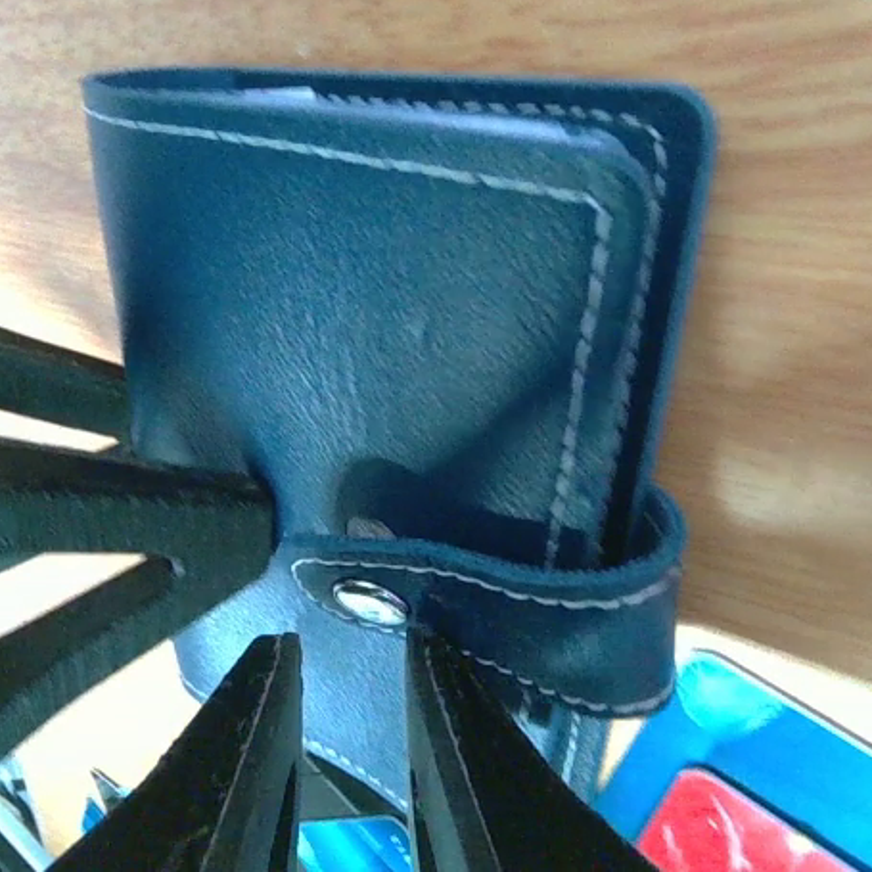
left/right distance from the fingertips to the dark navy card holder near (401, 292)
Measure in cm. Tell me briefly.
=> 0.5 centimeters right, approximately.
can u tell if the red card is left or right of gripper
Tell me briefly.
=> Right!
